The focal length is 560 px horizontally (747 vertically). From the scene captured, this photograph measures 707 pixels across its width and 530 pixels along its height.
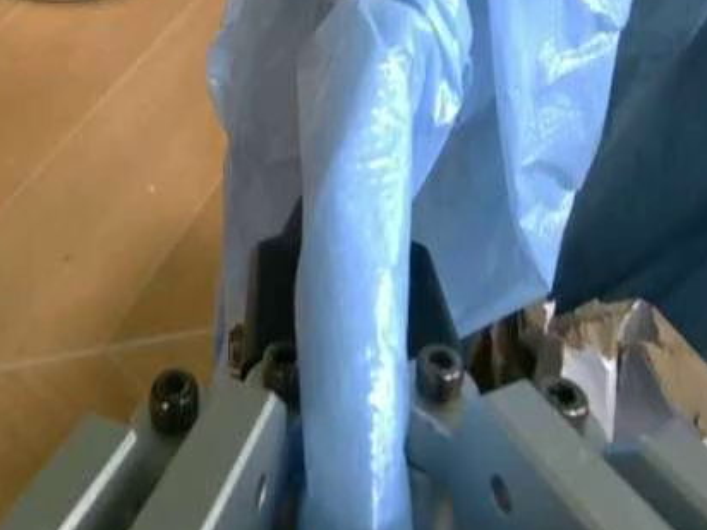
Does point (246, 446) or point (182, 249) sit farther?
point (182, 249)

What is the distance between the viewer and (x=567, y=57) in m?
0.131

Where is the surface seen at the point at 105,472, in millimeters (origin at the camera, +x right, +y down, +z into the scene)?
(-36, 22, 76)

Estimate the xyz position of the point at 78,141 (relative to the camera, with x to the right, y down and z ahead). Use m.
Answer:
(-0.267, -0.089, 0.501)

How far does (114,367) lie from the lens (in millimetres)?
428

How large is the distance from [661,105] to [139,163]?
0.434 metres

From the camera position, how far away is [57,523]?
0.069 meters

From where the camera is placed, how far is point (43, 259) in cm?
44.8

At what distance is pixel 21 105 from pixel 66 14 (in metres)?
0.105

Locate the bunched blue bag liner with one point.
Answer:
(378, 325)

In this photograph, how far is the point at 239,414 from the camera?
0.083 metres

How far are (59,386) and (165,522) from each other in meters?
0.404

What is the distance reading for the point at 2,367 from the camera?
16.01 inches

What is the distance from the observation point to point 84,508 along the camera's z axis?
7.2 cm

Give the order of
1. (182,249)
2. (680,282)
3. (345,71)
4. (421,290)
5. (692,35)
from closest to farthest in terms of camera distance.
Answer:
(345,71) < (421,290) < (692,35) < (680,282) < (182,249)

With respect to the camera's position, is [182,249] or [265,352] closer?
[265,352]

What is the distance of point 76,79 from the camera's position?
1.732 feet

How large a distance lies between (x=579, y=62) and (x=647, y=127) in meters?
0.100
